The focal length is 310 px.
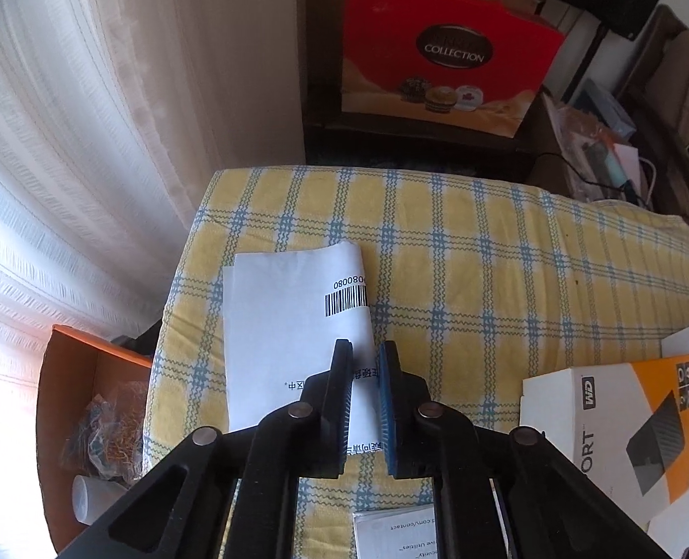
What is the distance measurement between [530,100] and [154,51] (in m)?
0.538

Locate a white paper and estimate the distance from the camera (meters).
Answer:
[286,330], 0.146 meters

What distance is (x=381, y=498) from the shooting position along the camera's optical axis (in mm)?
119

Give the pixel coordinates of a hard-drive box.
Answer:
[618,431]

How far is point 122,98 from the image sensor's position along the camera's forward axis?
0.126 metres

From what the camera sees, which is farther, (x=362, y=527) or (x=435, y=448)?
(x=362, y=527)

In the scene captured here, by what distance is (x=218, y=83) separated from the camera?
215 millimetres

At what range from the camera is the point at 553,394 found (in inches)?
4.37

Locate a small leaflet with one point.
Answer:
[397, 551]

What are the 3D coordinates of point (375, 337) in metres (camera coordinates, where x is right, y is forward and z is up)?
(0.015, 0.151, -0.028)

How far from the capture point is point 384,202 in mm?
183

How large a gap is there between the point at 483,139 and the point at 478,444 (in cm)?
54.4

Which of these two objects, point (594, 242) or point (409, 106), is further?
point (409, 106)

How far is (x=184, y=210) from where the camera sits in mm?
235

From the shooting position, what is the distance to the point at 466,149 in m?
0.473

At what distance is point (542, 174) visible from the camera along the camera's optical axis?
0.460 meters

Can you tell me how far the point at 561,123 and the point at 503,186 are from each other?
18.26 inches

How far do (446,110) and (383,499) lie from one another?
53.4cm

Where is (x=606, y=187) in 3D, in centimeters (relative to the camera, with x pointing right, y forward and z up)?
(50.2, 42.1, 17.6)

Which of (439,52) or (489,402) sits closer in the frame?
(489,402)
